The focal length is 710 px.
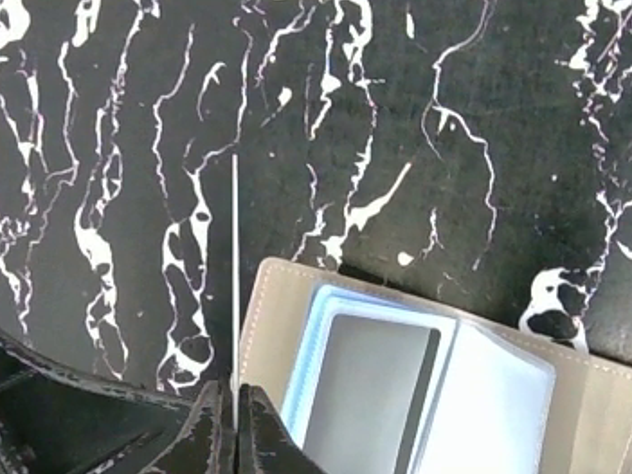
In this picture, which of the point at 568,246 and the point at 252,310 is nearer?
the point at 568,246

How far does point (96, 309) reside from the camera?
1.136 feet

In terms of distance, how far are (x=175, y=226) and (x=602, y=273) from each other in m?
0.18

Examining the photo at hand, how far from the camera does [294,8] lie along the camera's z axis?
1.059 feet

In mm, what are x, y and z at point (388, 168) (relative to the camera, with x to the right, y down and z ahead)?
(29, -28, 301)

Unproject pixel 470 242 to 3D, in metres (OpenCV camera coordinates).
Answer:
(0.060, 0.003, 0.287)

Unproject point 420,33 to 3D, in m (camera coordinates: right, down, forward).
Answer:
(0.042, -0.082, 0.302)

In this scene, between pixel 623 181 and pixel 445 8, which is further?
pixel 445 8

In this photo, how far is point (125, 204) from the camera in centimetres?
34.5

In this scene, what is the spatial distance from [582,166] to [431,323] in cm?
8.4

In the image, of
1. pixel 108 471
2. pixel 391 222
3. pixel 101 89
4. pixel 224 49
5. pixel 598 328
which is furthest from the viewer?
pixel 101 89

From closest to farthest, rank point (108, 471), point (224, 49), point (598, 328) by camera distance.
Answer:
1. point (108, 471)
2. point (598, 328)
3. point (224, 49)

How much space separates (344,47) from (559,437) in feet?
0.59

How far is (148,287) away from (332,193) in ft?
0.33

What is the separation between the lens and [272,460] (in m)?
0.10

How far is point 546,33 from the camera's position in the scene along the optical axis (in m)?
0.28

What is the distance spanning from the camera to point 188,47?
13.38 inches

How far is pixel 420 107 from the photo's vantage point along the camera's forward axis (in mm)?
299

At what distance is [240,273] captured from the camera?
0.32m

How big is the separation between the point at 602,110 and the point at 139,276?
0.21m

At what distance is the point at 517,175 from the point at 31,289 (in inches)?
9.70

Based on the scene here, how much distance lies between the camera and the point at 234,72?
33.0cm

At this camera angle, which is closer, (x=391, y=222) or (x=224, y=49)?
(x=391, y=222)
